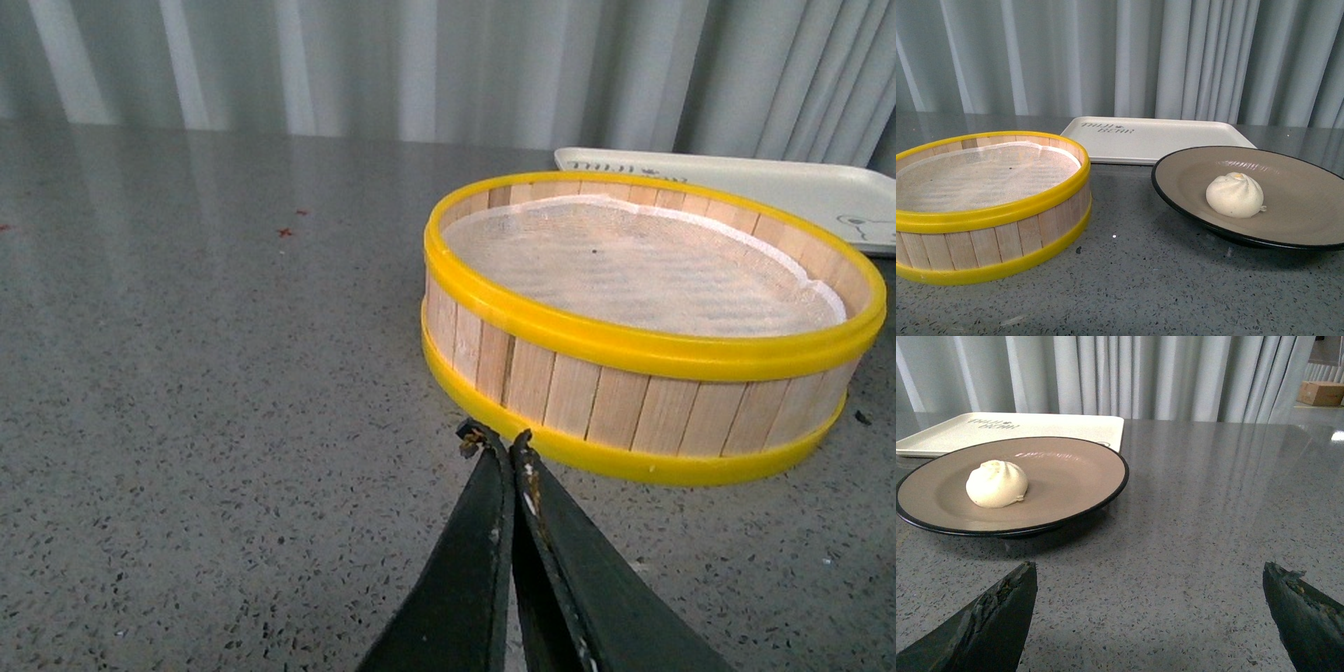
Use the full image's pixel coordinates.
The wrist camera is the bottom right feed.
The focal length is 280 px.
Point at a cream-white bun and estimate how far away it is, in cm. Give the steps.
Location: (997, 483)
Edge pixels: (966, 484), (1027, 484)
Size in pixels = 1027 − 966 = 61 px
Actual size ≈ 5.8 cm
Distance = focal length × actual size / size in pixels = 280 × 5.8 / 61 = 26.6 cm
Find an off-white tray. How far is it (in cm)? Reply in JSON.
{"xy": [1050, 428], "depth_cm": 60.9}
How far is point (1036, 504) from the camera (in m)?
0.281
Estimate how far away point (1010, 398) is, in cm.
71.8
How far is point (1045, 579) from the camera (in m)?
0.225
